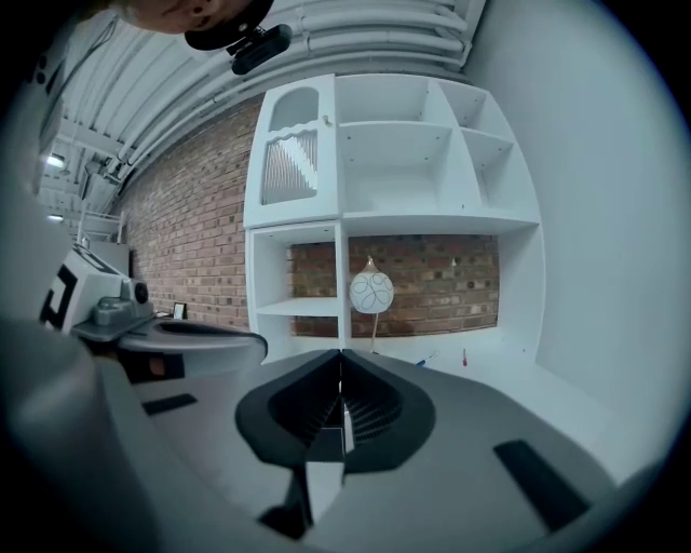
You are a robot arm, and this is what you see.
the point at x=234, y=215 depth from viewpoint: 818 millimeters.
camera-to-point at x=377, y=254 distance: 715 millimeters.
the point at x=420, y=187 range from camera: 621 millimeters.
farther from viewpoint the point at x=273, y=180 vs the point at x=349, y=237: The point at x=349, y=237.
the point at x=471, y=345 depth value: 581 millimeters.
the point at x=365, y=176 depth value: 652 millimeters.
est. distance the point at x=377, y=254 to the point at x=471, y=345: 597 millimeters.
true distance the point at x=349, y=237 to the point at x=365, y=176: 279 millimeters.
